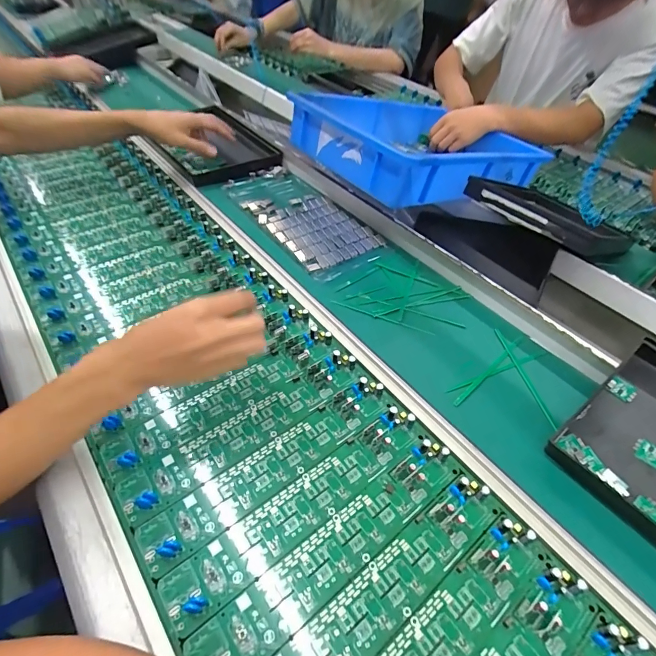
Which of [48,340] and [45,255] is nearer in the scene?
[48,340]

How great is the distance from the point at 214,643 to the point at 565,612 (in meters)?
0.28

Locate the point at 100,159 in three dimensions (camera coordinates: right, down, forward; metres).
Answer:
(-0.469, -0.347, 0.806)

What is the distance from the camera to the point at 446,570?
336 mm

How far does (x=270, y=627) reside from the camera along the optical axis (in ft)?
0.99

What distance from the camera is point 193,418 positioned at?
0.42 metres

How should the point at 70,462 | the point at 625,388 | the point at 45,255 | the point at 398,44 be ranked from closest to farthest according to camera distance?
the point at 70,462 < the point at 625,388 < the point at 45,255 < the point at 398,44

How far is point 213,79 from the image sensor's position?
1.18 m

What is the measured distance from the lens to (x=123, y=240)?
63.1 centimetres

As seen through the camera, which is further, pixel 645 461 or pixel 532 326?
pixel 532 326

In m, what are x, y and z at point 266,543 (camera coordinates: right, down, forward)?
(-0.054, 0.189, 0.342)

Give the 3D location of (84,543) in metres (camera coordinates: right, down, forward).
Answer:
(-0.201, 0.178, 0.323)

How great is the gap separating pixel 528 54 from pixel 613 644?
1153mm

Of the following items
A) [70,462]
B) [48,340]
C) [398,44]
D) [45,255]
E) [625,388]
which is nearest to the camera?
[70,462]

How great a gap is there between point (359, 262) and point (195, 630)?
0.47 meters

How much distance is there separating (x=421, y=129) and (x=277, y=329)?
638 millimetres

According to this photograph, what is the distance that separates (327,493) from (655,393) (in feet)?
1.19

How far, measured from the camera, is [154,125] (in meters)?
0.69

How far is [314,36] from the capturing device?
1.28 meters

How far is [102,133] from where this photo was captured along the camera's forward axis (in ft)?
2.38

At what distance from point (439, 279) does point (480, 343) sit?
12.6 cm

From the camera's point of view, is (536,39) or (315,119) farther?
(536,39)

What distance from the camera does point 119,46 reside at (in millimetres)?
1305
